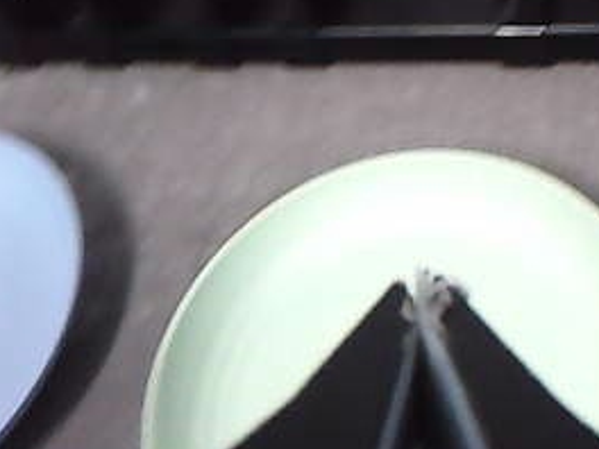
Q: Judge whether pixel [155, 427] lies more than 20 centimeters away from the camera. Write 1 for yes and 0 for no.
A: 1
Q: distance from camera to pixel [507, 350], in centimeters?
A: 10.8 centimeters.
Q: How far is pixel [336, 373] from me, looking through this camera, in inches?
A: 4.1 inches.
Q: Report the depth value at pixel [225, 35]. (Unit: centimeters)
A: 50.7 centimeters.
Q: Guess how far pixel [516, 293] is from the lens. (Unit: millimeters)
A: 413 millimeters.
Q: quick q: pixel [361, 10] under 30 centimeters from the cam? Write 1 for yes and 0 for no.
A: 0
